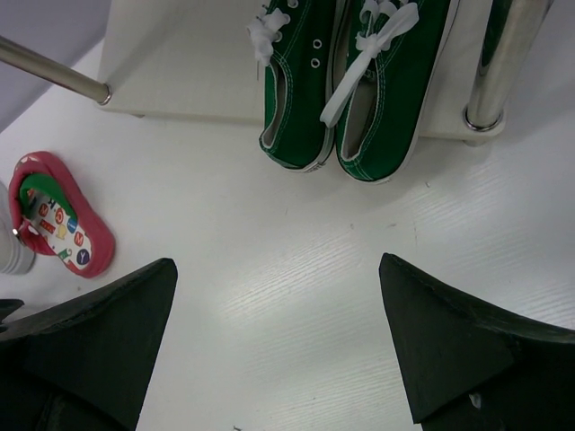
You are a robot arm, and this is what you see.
Input: Depth of point (177, 366) from the viewer? Measure in millimeters. Tell me briefly.
Output: 482 mm or so.
Input: Depth of point (384, 159) from the viewer? Measure in millimeters. Tell me briefly.
Output: 290 mm or so.
Input: Depth of point (260, 141) from the viewer? Measure in millimeters. Tell me briefly.
Output: 285 mm or so.
Input: Depth of point (22, 268) from the viewer? Measure in millimeters. Tell me briefly.
Output: 602 mm or so.
Input: Depth of point (241, 219) from the viewer? Measure in millimeters. Tell me briefly.
Output: 459 mm or so.
